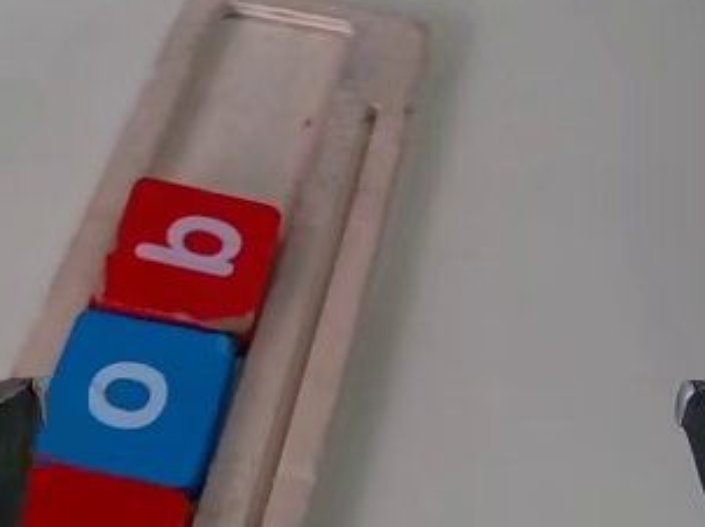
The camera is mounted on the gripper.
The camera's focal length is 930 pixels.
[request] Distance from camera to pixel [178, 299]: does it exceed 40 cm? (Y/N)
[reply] N.
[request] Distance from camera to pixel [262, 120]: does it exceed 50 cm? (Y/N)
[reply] N.
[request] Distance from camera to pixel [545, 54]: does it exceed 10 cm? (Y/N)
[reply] Y.
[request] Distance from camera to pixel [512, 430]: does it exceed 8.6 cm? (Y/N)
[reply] Y.
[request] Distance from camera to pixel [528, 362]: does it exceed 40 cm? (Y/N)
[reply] N.
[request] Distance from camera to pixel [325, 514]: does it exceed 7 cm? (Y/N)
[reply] Y.
